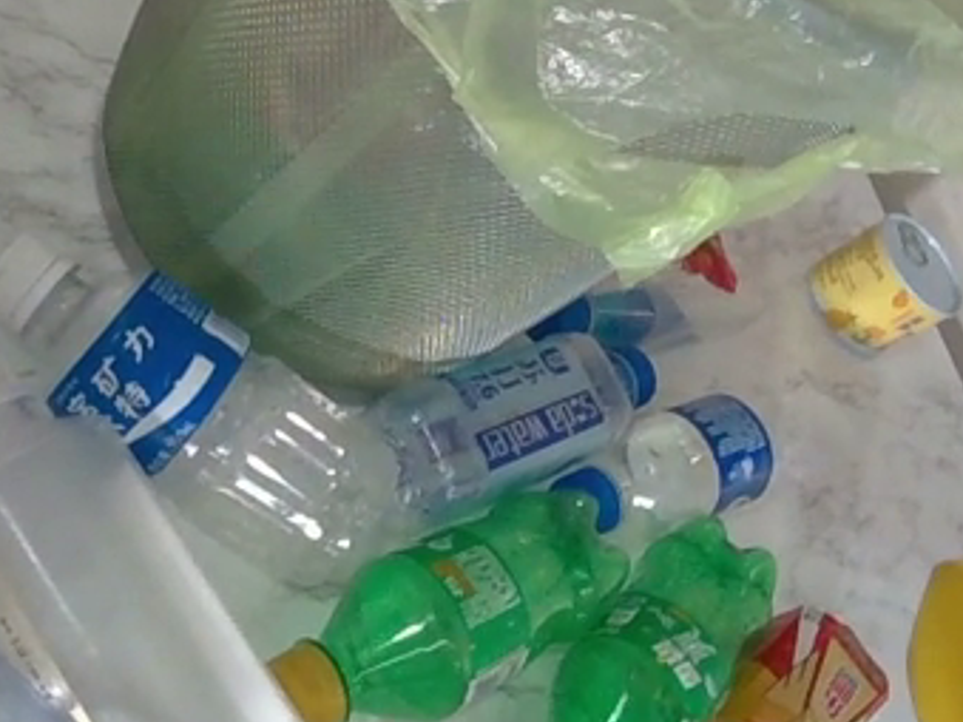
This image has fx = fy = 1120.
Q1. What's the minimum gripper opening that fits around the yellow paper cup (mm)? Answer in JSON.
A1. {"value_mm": 90}

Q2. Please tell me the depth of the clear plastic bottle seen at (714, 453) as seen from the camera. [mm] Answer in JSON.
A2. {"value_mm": 514}

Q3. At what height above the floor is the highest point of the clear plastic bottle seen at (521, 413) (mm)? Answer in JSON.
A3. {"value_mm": 58}

